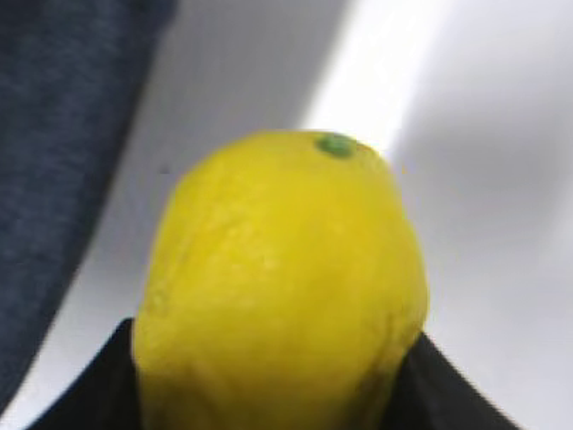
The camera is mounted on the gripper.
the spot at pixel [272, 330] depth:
3.4 in
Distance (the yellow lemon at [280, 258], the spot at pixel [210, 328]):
0.5 in
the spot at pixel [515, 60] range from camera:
6.6 in
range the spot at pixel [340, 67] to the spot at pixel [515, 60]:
1.7 in
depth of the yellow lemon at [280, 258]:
3.5 in
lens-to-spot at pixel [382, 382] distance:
3.9 in
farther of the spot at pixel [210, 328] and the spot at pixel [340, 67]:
the spot at pixel [340, 67]
